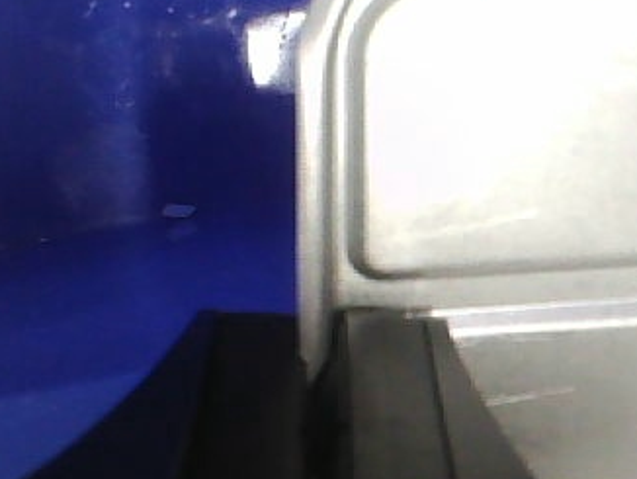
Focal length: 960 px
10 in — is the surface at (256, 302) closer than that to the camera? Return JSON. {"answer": true}
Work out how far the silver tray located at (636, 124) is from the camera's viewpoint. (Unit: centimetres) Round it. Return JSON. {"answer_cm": 13}
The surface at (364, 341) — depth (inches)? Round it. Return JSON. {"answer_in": 4}
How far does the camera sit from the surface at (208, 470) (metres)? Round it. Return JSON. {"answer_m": 0.08}
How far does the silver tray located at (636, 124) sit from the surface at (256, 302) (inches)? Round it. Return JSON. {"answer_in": 4}
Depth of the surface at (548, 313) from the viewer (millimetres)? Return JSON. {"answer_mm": 135}
